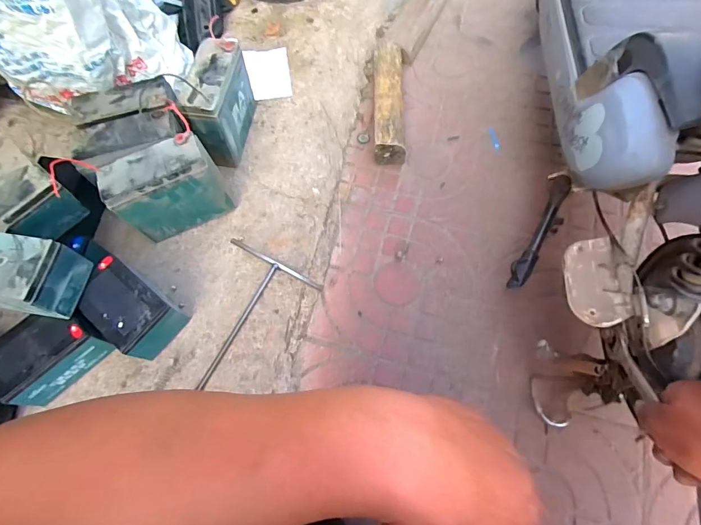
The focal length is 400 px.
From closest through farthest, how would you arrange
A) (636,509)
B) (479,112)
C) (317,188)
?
(636,509)
(317,188)
(479,112)

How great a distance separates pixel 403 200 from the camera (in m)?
0.868

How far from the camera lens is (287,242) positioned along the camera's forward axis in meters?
0.787

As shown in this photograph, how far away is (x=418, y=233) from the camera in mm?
833

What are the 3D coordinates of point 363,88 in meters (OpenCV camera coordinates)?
(0.030, -0.424, 0.983)

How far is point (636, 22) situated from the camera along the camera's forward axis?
0.670m

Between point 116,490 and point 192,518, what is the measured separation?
0.042m

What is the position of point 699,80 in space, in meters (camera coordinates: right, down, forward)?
(0.397, -0.209, 0.476)

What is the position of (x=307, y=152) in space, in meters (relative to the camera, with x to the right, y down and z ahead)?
(-0.095, -0.240, 0.878)

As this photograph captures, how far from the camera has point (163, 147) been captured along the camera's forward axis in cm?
68.4

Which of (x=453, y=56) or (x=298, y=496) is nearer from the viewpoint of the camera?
(x=298, y=496)

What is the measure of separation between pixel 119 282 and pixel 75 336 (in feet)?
0.347

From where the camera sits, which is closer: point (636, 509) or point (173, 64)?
point (636, 509)

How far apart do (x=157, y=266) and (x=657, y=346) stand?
0.788 m

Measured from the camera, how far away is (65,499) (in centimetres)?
19.3

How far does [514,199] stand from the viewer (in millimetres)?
848

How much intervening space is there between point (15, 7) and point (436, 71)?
85.7 cm

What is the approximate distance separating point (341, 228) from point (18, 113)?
86.6 centimetres

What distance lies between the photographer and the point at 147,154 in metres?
0.677

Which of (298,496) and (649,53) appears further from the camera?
(649,53)

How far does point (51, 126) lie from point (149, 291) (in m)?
0.628

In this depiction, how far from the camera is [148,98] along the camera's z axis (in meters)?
0.730

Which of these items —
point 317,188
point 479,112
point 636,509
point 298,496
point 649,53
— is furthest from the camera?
point 479,112
